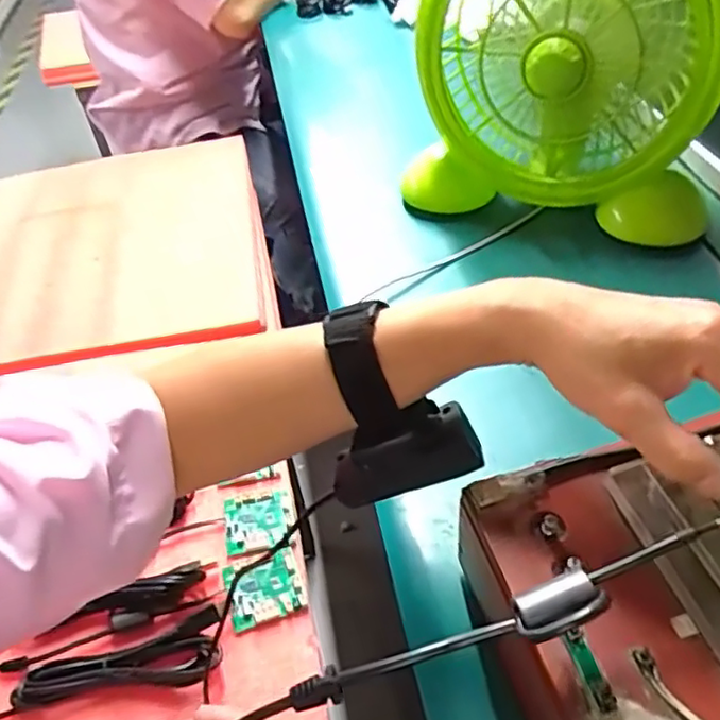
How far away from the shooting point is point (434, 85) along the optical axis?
588 mm

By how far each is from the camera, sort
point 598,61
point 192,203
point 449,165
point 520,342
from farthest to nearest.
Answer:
point 192,203
point 449,165
point 598,61
point 520,342

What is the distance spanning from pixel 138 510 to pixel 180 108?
3.382 feet

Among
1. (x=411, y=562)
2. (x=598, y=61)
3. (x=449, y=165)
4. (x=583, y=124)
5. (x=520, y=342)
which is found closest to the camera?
(x=520, y=342)

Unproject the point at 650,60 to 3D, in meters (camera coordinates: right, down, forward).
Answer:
(0.250, -0.259, 0.578)

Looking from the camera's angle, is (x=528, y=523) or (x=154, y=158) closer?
(x=528, y=523)

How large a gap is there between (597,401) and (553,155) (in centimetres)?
43.3

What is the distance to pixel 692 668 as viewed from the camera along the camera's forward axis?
0.831ft

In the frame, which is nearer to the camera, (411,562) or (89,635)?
(411,562)

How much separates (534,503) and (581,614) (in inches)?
3.02

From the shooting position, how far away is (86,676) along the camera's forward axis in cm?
49.2

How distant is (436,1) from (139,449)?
1.339 ft

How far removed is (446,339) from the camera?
28.4 cm

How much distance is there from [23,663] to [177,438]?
33.0 centimetres

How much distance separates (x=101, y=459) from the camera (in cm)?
28.0

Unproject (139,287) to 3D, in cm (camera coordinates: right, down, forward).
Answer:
(-37.5, -12.4, 114.0)

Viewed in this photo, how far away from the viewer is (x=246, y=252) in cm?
105.9

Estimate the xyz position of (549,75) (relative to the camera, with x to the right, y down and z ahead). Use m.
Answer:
(0.140, -0.210, 0.494)

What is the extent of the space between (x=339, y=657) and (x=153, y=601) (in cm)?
64.3

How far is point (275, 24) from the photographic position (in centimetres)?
103.1

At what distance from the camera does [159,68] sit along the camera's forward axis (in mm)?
1124

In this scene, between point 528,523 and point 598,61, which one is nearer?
point 528,523

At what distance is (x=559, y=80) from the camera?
0.494 m
